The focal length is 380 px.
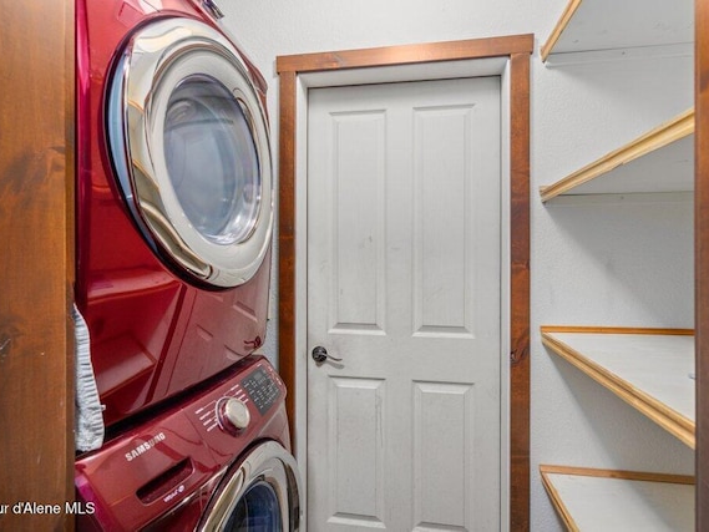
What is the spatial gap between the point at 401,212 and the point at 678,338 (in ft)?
3.29

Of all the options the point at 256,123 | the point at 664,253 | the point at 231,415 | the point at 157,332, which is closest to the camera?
the point at 157,332

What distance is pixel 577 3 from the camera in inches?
39.3

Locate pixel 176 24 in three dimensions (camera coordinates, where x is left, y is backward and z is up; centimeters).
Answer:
(32, -69, 43)

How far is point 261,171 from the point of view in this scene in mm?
952

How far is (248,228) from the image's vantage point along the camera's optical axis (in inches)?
34.9

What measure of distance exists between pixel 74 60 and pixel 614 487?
171 cm

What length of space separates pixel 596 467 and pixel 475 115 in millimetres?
1327

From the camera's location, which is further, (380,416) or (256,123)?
(380,416)

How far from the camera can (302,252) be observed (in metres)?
1.53

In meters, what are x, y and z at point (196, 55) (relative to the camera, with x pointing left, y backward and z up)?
(0.29, -0.72, 0.39)

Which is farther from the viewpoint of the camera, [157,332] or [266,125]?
[266,125]

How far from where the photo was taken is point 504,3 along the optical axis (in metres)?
1.35

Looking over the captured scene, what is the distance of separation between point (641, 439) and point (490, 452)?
49 centimetres

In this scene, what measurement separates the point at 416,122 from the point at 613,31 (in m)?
0.66

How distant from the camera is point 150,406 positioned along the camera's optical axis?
26.0 inches

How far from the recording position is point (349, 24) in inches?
57.5

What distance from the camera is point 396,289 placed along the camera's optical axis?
1.50 m

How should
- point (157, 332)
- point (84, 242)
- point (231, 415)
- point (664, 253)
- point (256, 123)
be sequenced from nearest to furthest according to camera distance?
1. point (84, 242)
2. point (157, 332)
3. point (231, 415)
4. point (256, 123)
5. point (664, 253)

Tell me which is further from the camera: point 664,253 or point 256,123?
point 664,253

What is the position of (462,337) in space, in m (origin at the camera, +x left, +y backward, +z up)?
(-0.42, -1.46, -0.27)

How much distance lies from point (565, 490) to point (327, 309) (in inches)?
39.8

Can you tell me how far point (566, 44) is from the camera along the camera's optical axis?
1.23 m
